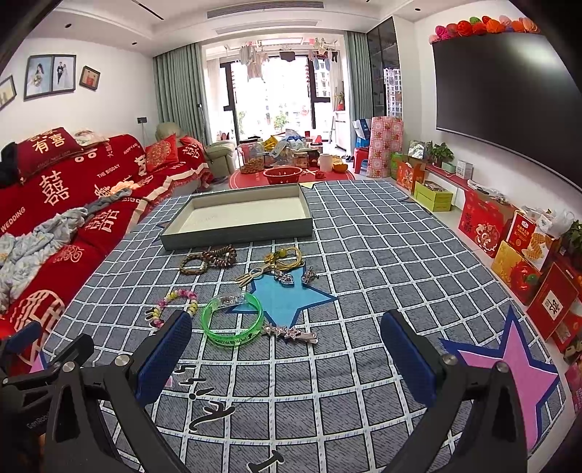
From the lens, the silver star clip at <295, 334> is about 22 cm away.
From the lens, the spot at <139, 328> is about 24 cm away.
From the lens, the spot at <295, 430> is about 14 cm away.
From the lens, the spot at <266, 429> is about 14 cm away.
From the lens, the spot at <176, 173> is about 169 cm away.
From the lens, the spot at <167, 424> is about 14 cm away.
